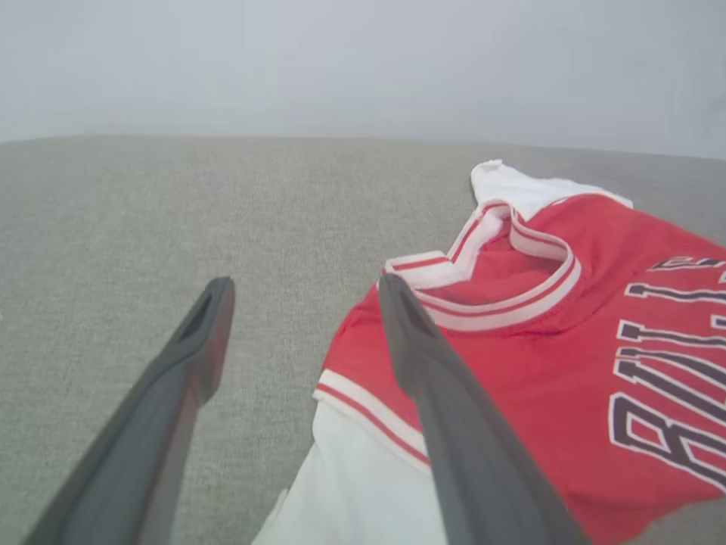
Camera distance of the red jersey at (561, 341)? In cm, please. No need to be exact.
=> around 23 centimetres
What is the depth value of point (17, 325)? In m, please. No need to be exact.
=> around 0.20 metres
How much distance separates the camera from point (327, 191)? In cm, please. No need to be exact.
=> around 34 centimetres
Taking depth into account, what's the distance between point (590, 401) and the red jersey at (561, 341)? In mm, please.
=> around 43 millimetres
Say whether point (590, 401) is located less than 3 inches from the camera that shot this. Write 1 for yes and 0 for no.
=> 0
